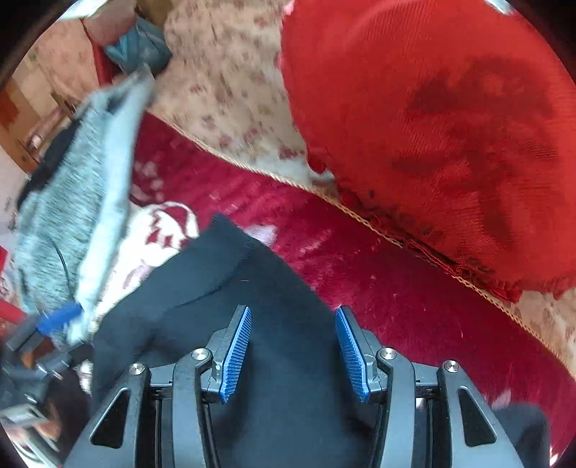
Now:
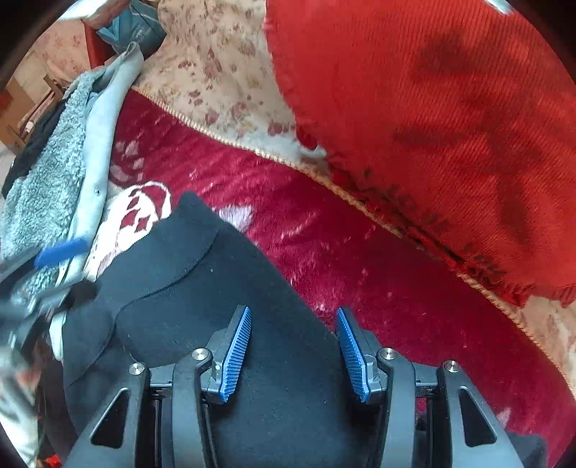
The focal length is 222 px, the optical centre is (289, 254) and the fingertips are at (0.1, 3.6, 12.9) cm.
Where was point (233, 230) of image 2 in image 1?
[262, 246]
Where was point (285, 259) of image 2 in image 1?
[307, 269]
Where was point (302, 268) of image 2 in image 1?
[322, 277]
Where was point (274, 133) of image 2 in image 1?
[285, 158]
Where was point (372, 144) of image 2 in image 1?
[375, 170]
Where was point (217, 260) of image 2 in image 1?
[250, 272]
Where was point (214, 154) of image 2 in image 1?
[234, 178]
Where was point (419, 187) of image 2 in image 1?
[415, 204]
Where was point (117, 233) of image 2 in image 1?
[142, 249]
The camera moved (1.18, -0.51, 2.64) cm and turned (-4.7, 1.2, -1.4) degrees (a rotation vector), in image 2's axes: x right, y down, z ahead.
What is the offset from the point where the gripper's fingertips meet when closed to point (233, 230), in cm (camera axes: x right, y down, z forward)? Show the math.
In image 1: (262, 246)
Lens distortion: small
With the camera's turn undone = (262, 246) rotated by (4.7, -1.2, 1.4) degrees = (258, 227)
Disparity in x = 258 − 233 = 25 px
Pixels from centre = 258 − 289 = -31 px
Depth = (focal length × move right − pixels from centre × move ahead) / disparity = (222 × 1.18 − (-31) × 2.64) / 25 = (261.96 − (-81.84)) / 25 = 343.8 / 25 = 13.8 cm
Right of the camera = (x − centre x) × depth / focal length = (233 − 289) × 13.8 / 222 = -3.5 cm
Down from the camera = (y − centre y) × depth / focal length = (230 − 254) × 13.8 / 222 = -1.5 cm
From the fingertips = (right, down, depth) − fingertips = (-3.5, -1.5, 13.8) − (0.1, 3.6, 12.9) = (-3.6, -5.1, 0.9) cm
If I closed now, would that point be between the fingertips? no
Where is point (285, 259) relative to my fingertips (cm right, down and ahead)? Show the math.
In image 1: (307, 269)
Lens distortion: small
With the camera's turn undone = (307, 269) rotated by (4.7, -1.2, 1.4) degrees = (302, 251)
Disparity in x = 302 − 285 = 17 px
Pixels from centre = 302 − 289 = 13 px
Depth = (focal length × move right − pixels from centre × move ahead) / disparity = (222 × 1.18 − 13 × 2.64) / 17 = (261.96 − 34.32) / 17 = 227.64 / 17 = 13.4 cm
Right of the camera = (x − centre x) × depth / focal length = (285 − 289) × 13.4 / 222 = -0.2 cm
Down from the camera = (y − centre y) × depth / focal length = (259 − 254) × 13.4 / 222 = 0.3 cm
From the fingertips = (right, down, depth) − fingertips = (-0.2, 0.3, 13.4) − (0.1, 3.6, 12.9) = (-0.3, -3.3, 0.5) cm
If I closed now, would that point be between the fingertips? no
